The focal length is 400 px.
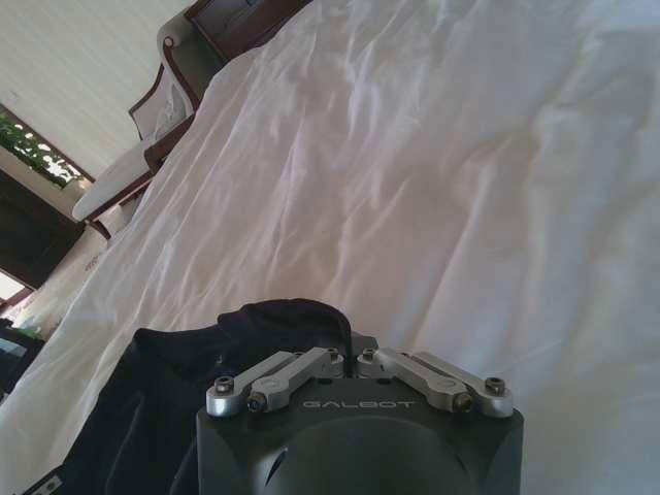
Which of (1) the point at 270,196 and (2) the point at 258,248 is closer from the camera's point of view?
(2) the point at 258,248

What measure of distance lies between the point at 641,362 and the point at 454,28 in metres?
0.443

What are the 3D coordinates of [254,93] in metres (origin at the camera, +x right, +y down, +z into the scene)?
(-0.160, -0.359, 0.908)

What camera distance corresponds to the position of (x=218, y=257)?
496 mm

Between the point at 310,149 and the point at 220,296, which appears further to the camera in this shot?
the point at 310,149

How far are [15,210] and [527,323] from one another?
5030 mm

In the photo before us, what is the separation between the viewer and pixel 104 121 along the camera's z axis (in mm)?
3535

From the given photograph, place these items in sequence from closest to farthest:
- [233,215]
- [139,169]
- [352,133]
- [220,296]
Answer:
1. [220,296]
2. [352,133]
3. [233,215]
4. [139,169]

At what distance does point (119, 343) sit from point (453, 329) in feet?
1.378

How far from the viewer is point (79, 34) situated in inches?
120.90

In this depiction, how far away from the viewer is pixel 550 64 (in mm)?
345

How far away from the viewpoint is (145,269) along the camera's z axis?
593 millimetres

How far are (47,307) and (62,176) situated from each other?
228.5 cm

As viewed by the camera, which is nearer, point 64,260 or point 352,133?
point 352,133

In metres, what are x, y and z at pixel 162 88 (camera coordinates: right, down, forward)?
(-1.277, -1.290, 3.144)

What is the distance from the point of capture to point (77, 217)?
3344mm

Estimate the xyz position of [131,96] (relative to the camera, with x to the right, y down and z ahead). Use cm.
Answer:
(-163.6, -131.8, 337.9)

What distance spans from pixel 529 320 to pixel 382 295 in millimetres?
99

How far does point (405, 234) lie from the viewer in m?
0.309

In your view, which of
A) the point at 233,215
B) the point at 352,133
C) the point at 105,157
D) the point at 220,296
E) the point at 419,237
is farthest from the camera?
the point at 105,157

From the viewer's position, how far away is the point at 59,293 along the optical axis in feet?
11.021

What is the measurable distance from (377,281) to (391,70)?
0.324 metres

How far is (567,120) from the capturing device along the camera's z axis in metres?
0.292
